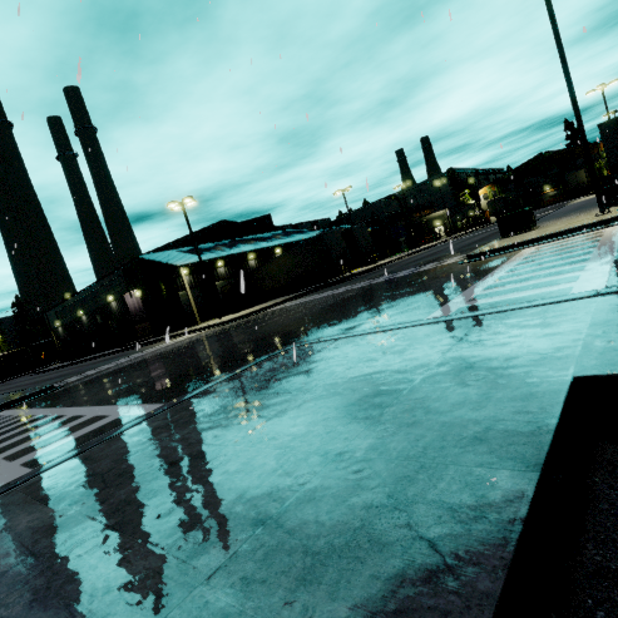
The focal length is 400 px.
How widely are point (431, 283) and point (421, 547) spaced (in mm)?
12562

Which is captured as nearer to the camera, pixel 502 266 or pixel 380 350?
pixel 380 350

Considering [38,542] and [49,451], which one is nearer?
[38,542]

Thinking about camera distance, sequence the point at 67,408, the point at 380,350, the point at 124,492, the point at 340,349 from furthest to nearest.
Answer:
the point at 67,408 > the point at 340,349 > the point at 380,350 > the point at 124,492

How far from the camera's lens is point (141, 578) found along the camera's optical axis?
2.08m

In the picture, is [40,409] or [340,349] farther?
[40,409]

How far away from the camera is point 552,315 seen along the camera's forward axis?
4.75m

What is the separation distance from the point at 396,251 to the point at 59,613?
247ft

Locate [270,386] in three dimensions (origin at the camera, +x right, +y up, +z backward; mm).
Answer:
(-541, -1053, -5376)

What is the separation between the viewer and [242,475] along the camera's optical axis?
295 centimetres

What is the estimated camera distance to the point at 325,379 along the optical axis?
4.93m

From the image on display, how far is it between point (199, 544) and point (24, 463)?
597cm

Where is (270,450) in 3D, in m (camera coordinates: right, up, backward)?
(-0.33, -1.17, -3.27)

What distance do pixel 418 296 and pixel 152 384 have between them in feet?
25.7

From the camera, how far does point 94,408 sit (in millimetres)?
9717

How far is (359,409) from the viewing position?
361 cm

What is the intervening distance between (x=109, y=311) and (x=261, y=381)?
143 ft

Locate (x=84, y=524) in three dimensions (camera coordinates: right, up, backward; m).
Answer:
(-1.70, -1.63, -2.89)

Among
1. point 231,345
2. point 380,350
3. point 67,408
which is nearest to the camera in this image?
point 380,350

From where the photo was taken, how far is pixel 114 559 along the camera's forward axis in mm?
2320

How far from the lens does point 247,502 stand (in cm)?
256

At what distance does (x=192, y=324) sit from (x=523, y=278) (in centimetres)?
3558

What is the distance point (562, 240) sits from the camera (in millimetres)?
14584
